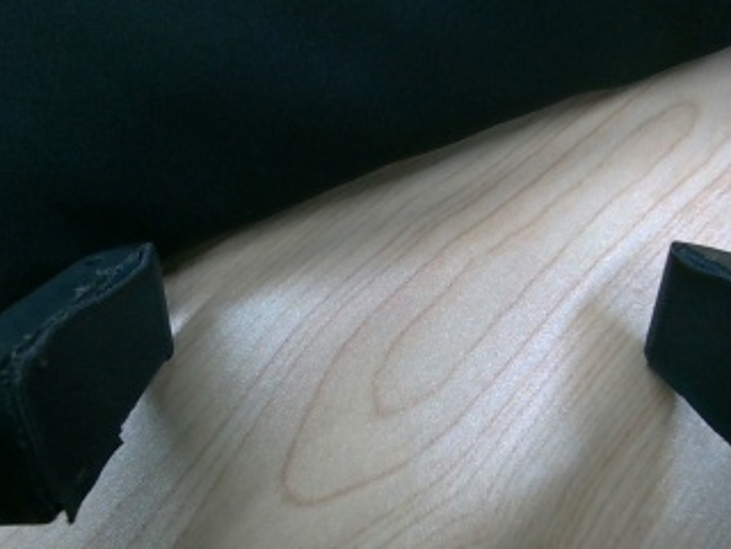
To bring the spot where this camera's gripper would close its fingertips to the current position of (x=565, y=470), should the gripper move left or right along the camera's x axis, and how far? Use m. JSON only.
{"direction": "right", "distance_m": 0.025}

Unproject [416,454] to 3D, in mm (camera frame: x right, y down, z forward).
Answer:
(9, 33, 90)

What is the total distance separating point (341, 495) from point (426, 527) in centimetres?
1.6

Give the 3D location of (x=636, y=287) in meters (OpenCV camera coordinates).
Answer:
(0.057, 0.003, 0.103)

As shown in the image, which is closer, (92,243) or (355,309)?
(92,243)

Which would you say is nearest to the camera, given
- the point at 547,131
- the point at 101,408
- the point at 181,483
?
the point at 101,408

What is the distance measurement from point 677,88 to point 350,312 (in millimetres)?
102

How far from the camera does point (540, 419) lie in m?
0.092

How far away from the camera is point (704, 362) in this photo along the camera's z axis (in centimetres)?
7.5

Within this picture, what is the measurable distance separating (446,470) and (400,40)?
78mm

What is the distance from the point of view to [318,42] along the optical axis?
8.4 centimetres

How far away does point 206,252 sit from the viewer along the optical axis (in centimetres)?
10.5

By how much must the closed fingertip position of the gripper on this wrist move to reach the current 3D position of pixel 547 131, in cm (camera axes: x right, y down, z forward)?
(3.2, -3.6, 0.7)

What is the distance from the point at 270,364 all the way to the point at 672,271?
72 millimetres

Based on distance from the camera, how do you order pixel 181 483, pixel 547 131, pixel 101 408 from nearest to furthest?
1. pixel 101 408
2. pixel 181 483
3. pixel 547 131

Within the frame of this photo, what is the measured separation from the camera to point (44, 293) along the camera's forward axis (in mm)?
67

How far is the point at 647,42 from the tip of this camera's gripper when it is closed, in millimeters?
79

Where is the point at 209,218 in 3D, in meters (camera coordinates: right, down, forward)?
(-0.027, -0.010, 0.087)

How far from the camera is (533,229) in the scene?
0.108m

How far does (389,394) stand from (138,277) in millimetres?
49

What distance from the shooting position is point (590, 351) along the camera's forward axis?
9.7cm

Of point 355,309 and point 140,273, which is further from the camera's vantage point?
point 355,309

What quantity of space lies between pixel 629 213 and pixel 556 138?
0.025 metres

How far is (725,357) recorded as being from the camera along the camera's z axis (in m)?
0.071

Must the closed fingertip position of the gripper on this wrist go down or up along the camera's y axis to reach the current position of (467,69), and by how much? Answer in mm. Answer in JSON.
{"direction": "up", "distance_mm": 43}

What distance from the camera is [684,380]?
79 mm
